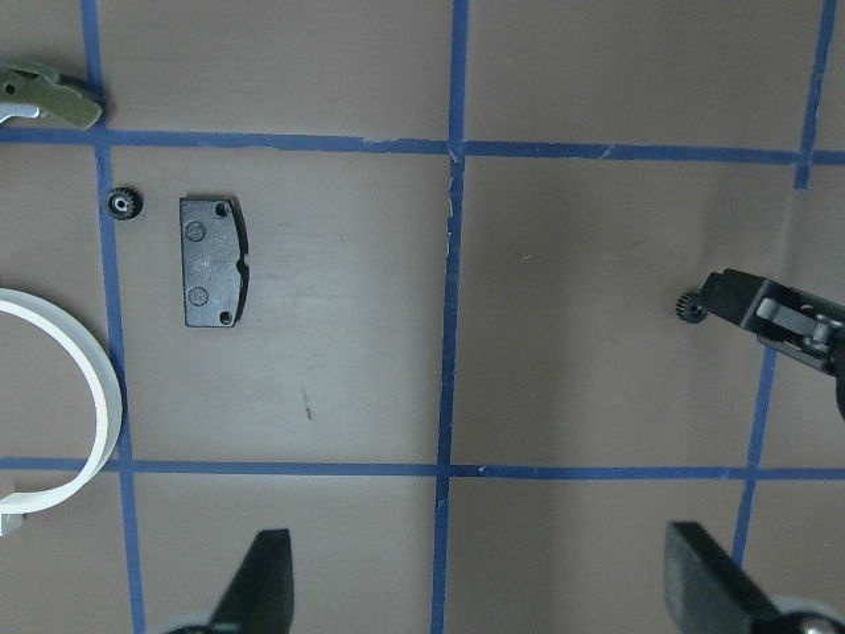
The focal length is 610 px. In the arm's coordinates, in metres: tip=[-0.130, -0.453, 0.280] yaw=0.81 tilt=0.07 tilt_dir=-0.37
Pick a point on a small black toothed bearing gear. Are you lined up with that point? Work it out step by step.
Small black toothed bearing gear: pixel (124, 204)
Where the gripper would land: (435, 327)
Offset right in the image ≈ -0.210 m
Offset up in the image ≈ 0.093 m
Image right, in the arm's axes = (cos(yaw), sin(yaw)) = (cos(0.81), sin(0.81)) = (0.689, 0.724)
Image up, in the arm's axes = (-sin(yaw), cos(yaw)) = (-0.724, 0.689)
Move = offset right · image right + offset up · image up = -0.210 · (0.689, 0.724) + 0.093 · (-0.724, 0.689) = (-0.212, -0.088) m
Target = tip + move = (-0.130, -0.453) + (-0.212, -0.088) = (-0.342, -0.541) m
Distance to move = √((-0.212)² + (-0.088)²) = 0.230 m
Lined up (within 0.02 m)? 0.230 ≥ 0.02, so no
